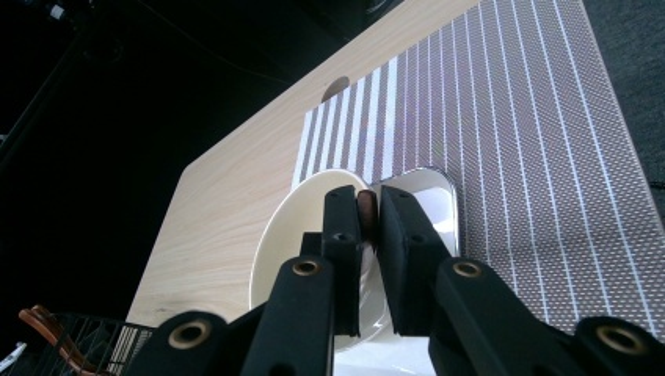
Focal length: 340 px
Give the depth of the point at x=508, y=36 relative to the camera. Give it in centimetres.
26.0 cm
i need the depth for the point at x=278, y=193
Give it in centimetres.
42.8 cm
So how far is the bowl at x=286, y=242 from the point at x=294, y=93, in centimetres?
32.1 cm
What's the camera-distance offset of the point at x=294, y=93 beyond the point at x=435, y=105, in centimetres?
23.9 cm
What's the distance to the point at x=289, y=65 from the camera position, in centimetres?
161.1 cm
Between the bowl at x=286, y=242 and the point at x=259, y=36, how much farther out is the latter, in centimetres?
123.2 cm
Guess how far the point at x=170, y=209 is from the lens. Give it in centimetres.
78.2 cm
